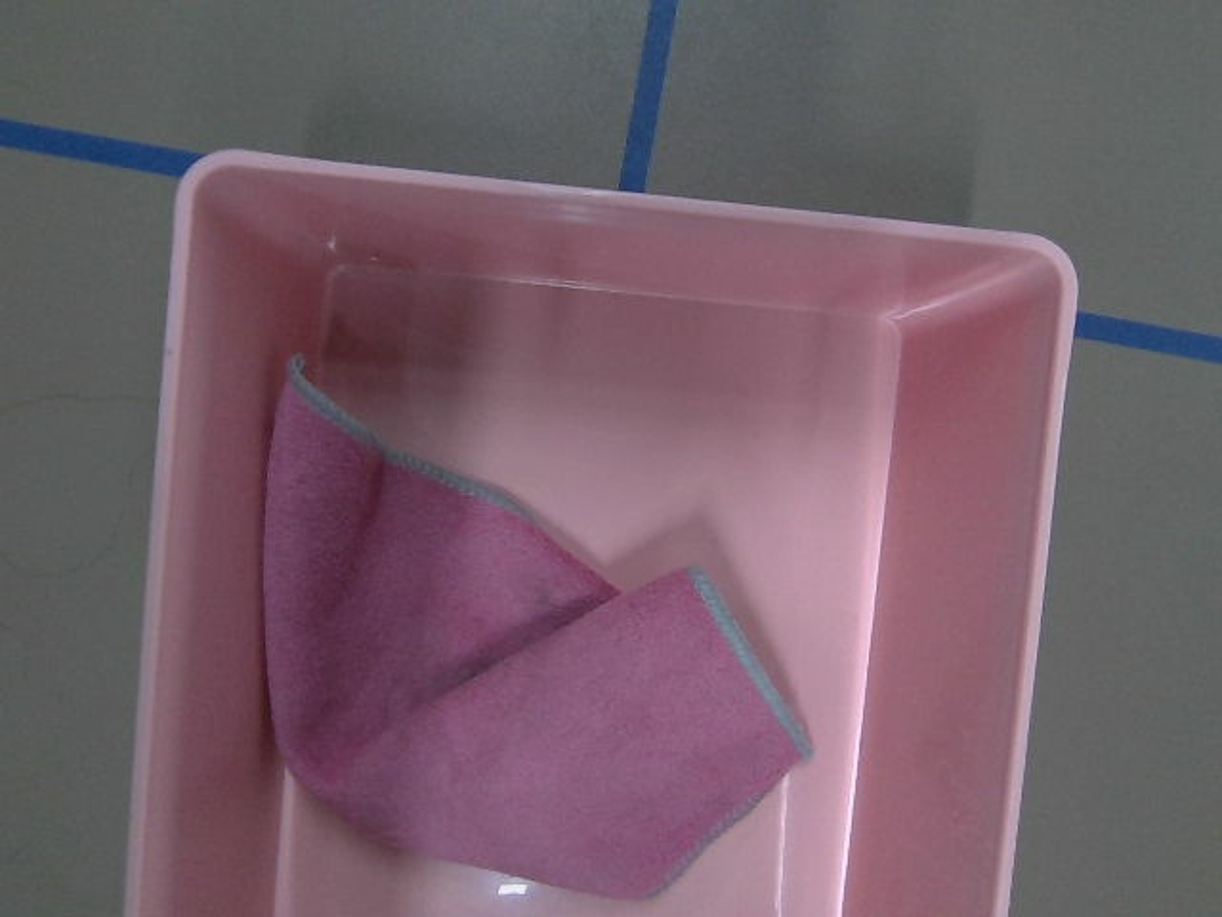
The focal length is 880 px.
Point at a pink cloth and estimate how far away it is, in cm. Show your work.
Location: (514, 726)
Edge pixels: (265, 565), (746, 814)
Span in the image = √((746 − 265)² + (814 − 565)²) = 542 px
Physical span ≈ 19.9 cm
Depth = focal length × physical span ÷ span in the image = 880 × 19.9 ÷ 542 = 32.3 cm
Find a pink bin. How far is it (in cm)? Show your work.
Location: (611, 209)
Edge pixels: (154, 532), (1041, 603)
Span in the image = √((1041 − 154)² + (603 − 532)²) = 890 px
Physical span ≈ 24.4 cm
Depth = focal length × physical span ÷ span in the image = 880 × 24.4 ÷ 890 = 24.1 cm
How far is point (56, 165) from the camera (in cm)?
33.2
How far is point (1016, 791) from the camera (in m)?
0.249
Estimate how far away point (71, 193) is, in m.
0.332
